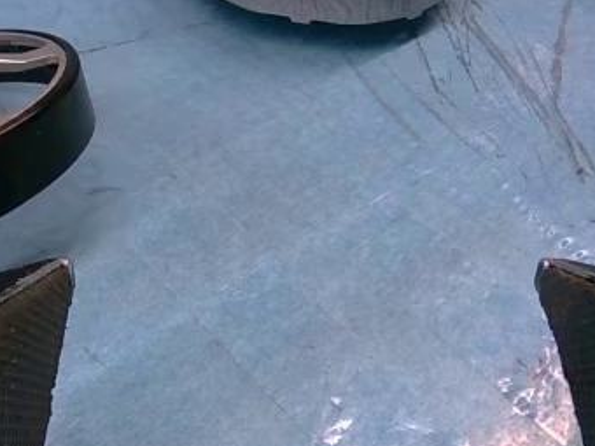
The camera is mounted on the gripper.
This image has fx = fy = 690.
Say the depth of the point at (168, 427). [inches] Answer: 5.0 inches
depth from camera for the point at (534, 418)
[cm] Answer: 13.5 centimeters
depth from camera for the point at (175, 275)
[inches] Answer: 5.9 inches
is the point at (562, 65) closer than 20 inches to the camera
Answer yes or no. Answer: Yes
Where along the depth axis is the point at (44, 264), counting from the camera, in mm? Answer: 97 millimeters
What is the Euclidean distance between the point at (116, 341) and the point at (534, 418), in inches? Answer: 3.3 inches
